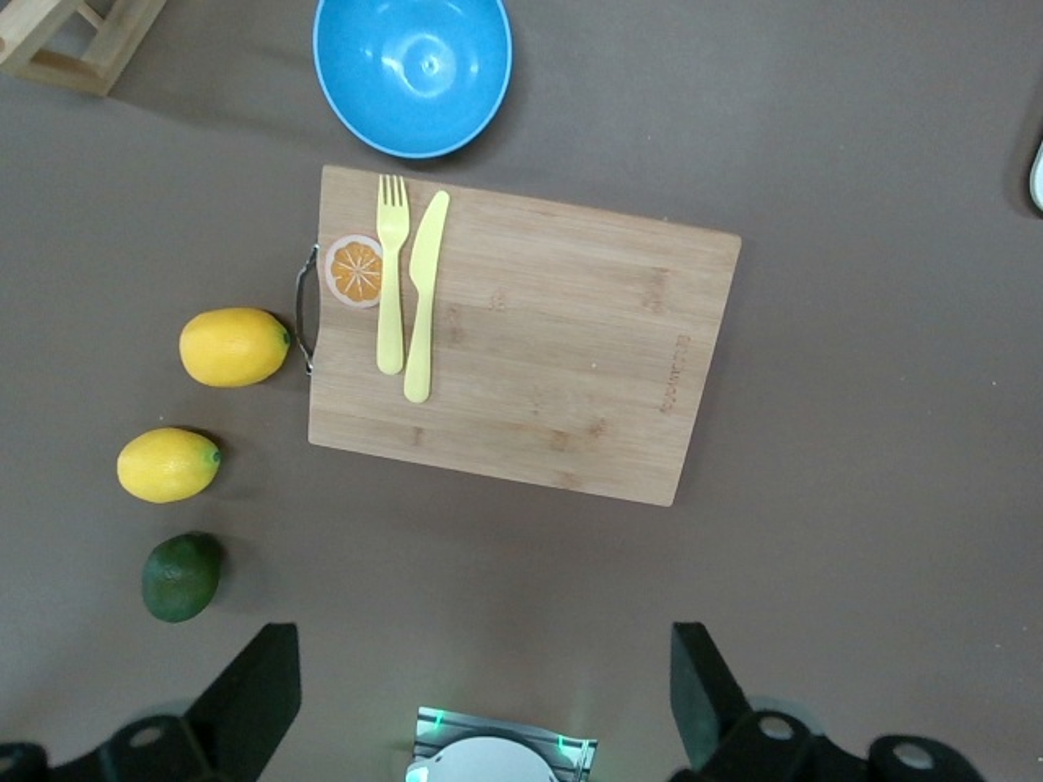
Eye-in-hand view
Where, right or left, would the dark green fruit seen at x=183, y=569 be in a left-right mirrored copy of the picture? -> Right.
To help a person at the camera spot the orange seen at x=352, y=256, should I tell them it's right or left of the dark green fruit seen at x=183, y=569? -> Right.
To slide the orange seen at x=352, y=256 to the horizontal centre of the photo, which way should it move, left or right? -> Right.
